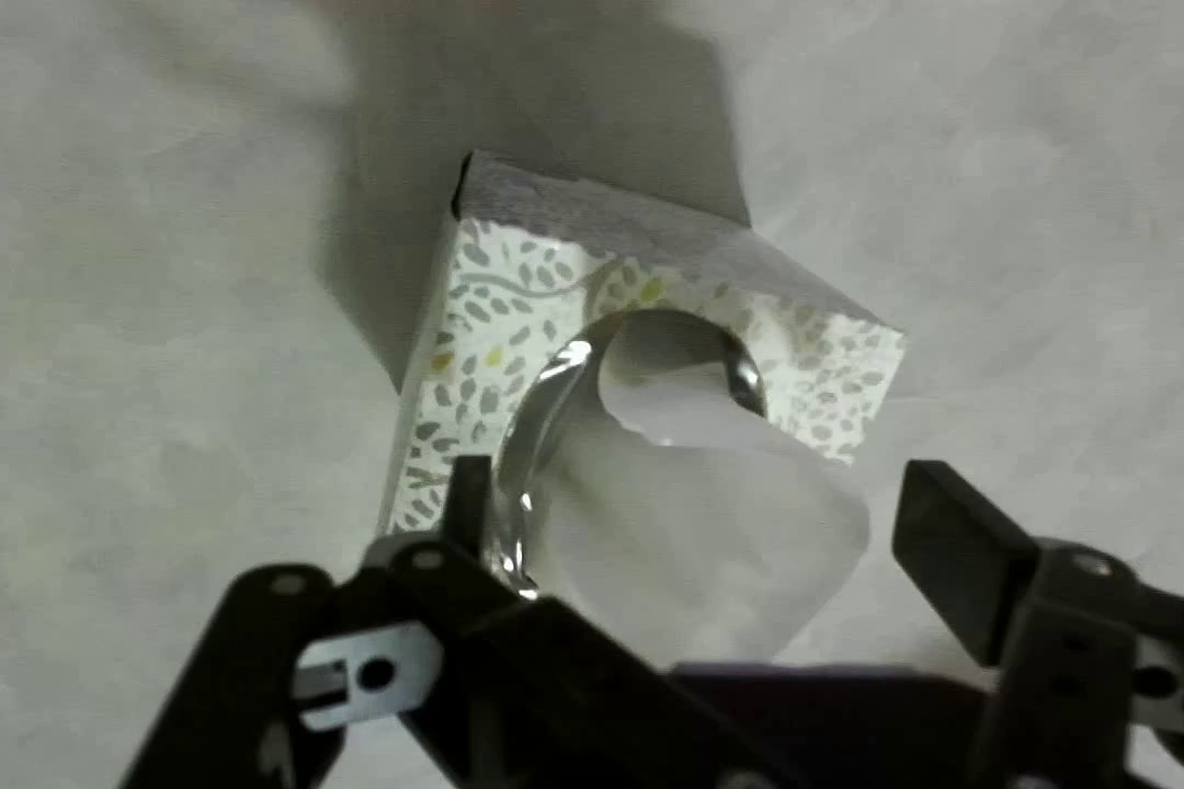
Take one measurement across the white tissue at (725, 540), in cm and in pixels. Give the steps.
Real span: about 7.2 cm
Edge pixels: (566, 431), (820, 606)
Span in pixels = sqrt((820 - 566)^2 + (606 - 431)^2) = 308 px
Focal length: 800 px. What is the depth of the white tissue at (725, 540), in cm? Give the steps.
Distance = focal length * real span / span in pixels = 800 * 7.2 / 308 = 18.7 cm
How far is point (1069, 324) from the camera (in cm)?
33.8
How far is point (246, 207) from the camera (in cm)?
30.4
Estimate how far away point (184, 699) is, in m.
0.087
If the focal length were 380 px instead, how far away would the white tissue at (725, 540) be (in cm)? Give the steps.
Distance = focal length * real span / span in pixels = 380 * 7.2 / 308 = 8.9 cm
